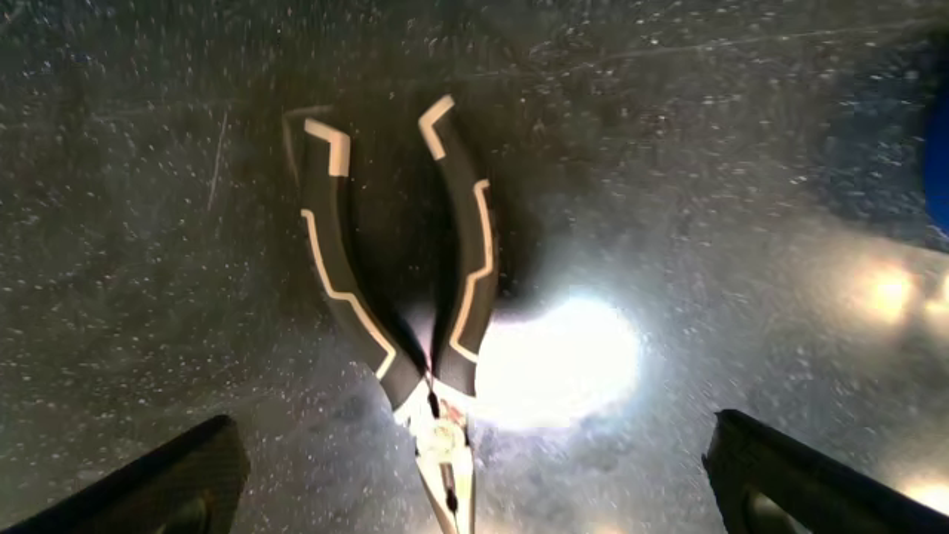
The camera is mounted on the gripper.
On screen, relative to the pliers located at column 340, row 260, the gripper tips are lower.
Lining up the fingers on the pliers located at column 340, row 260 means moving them 4 centimetres to the left and 1 centimetre up.
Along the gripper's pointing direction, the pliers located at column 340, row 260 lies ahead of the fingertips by 6 centimetres.
